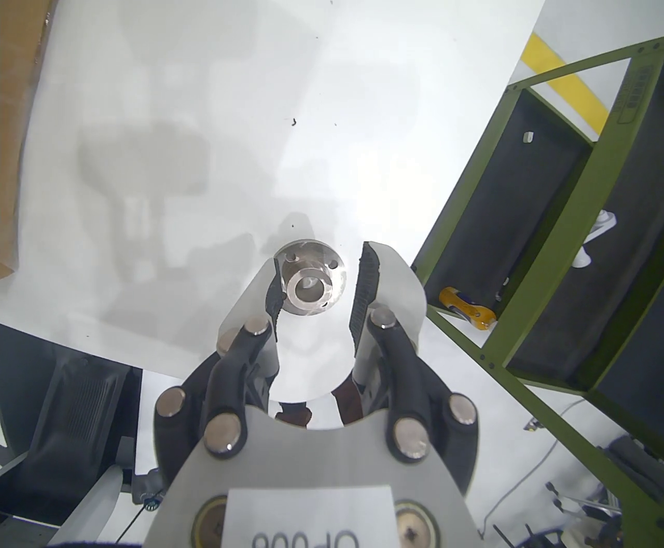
Q1. Which is closer to the camera if you compare the small metal flange at [308, 283] and the green rack at [571, 206]?
A1. The small metal flange

Q2. dist the small metal flange at [308, 283] to the green rack at [571, 206]? Report lengths in cm.
A2. About 54.3 cm

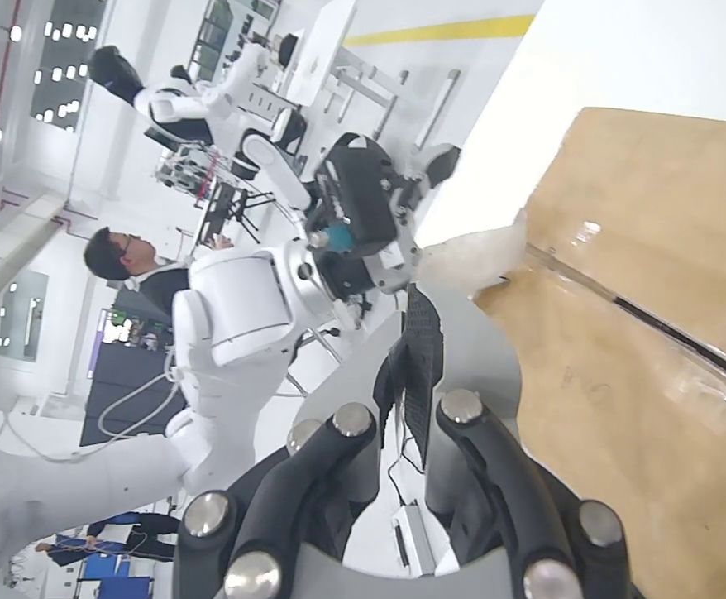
Q3. Which is closer to the camera if you compare the point at [13, 309] and the whitish crumpled wad at [475, 256]?
A3. The whitish crumpled wad at [475, 256]

Q4. dist the point at [13, 195] to the point at [13, 309]? Report lengths in cm.
A4. About 175.5 cm

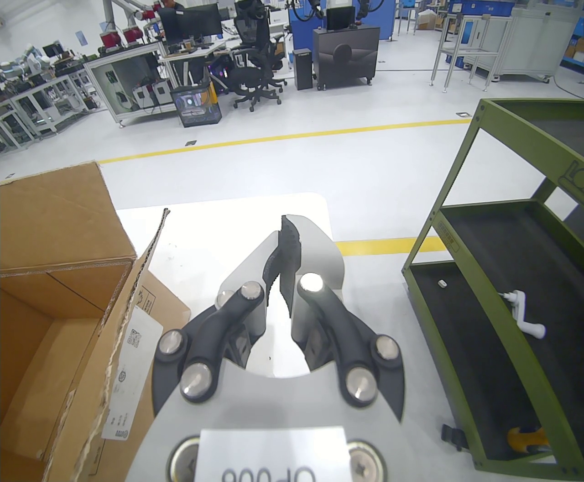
Q5. Which is closer to the camera if you compare the point at [155, 285] and the green cart at [502, 274]?
A5. The point at [155, 285]

Q6. dist the point at [305, 191] to the green cart at [502, 274]? Report lengths in cm.
A6. About 120.5 cm

